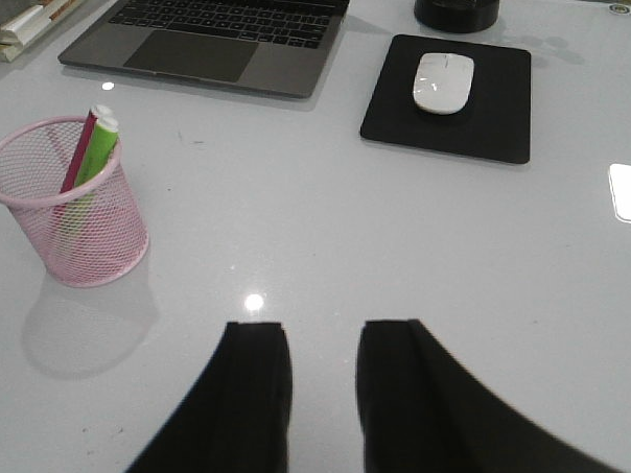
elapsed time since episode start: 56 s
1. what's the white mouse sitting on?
a black mouse pad
2. Guess how far the green pen at <98, 155> is from the lens. In cm, please.
35.6
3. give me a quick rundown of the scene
It's a pale desktop with part of a laptop at the top left and a computer mouse on a pad towards the top right. A pink mesh cup with a couple of pens or markers in it stands on the left. Two dark gripper fingers come in from the bottom, and the middle of the desk is clear.
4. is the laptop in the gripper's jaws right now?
No, the jaws aren't holding the laptop.
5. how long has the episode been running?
The episode has been running for 56 s.
